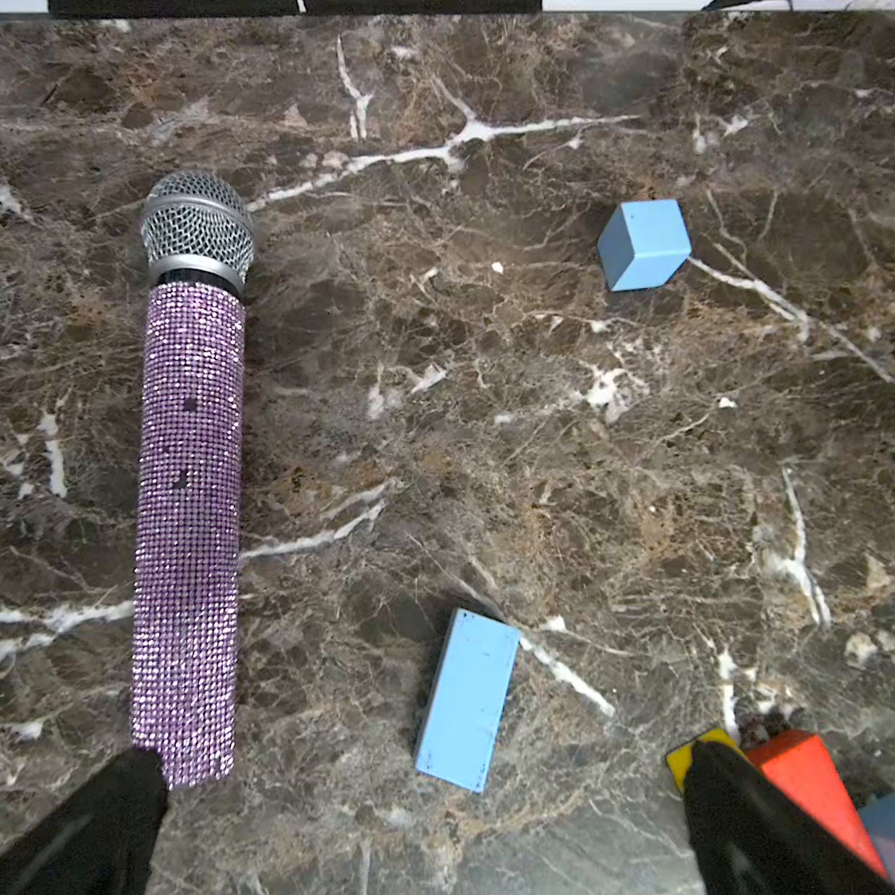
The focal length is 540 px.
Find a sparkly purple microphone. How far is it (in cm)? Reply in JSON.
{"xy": [187, 529], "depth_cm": 20.0}
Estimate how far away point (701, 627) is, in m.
0.245
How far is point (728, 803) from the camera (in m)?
0.083
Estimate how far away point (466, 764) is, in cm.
20.9
